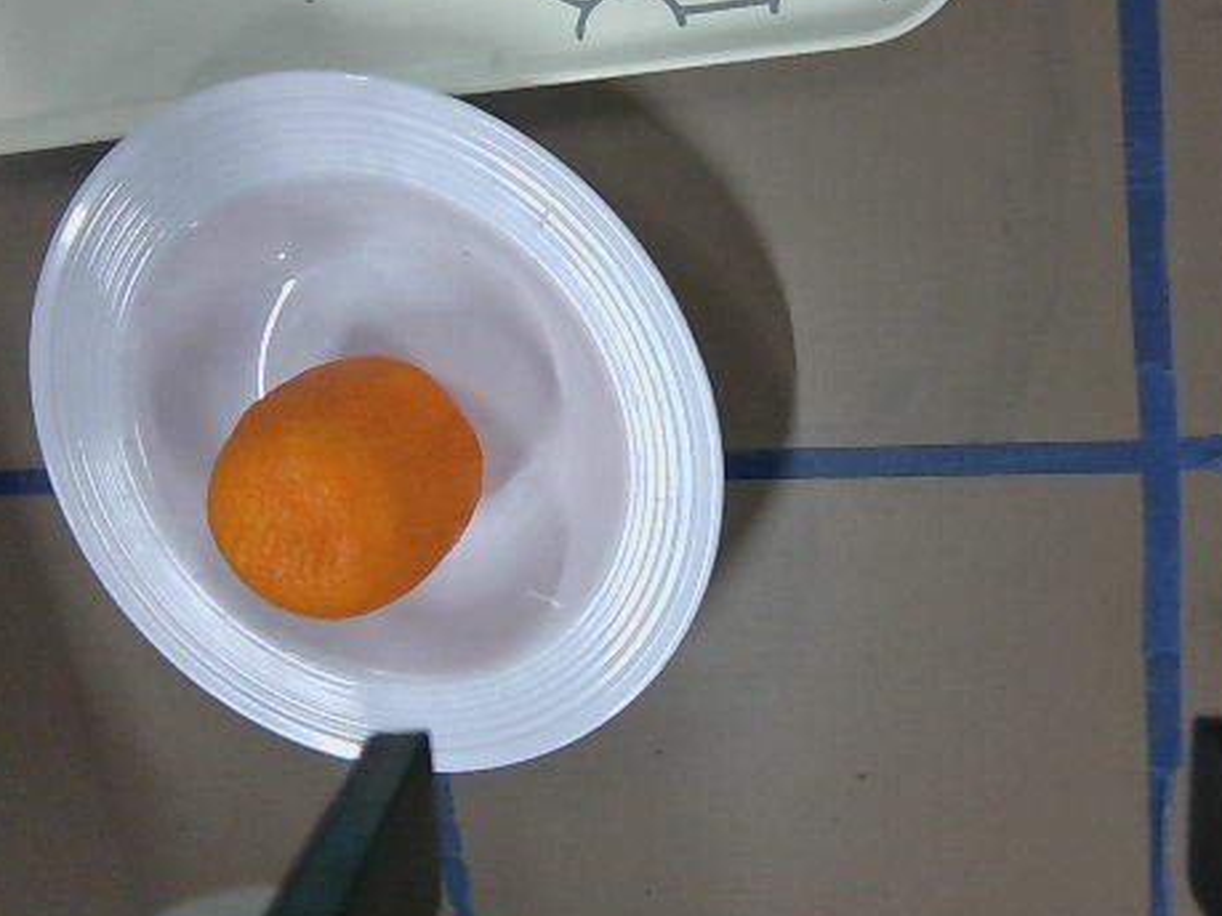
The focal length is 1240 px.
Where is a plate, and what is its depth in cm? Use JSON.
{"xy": [302, 219], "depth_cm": 36.5}
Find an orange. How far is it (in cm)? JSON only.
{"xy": [344, 491], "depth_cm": 33.2}
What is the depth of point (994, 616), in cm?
37.1
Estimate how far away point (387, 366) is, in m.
0.377
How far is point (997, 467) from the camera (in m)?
0.357
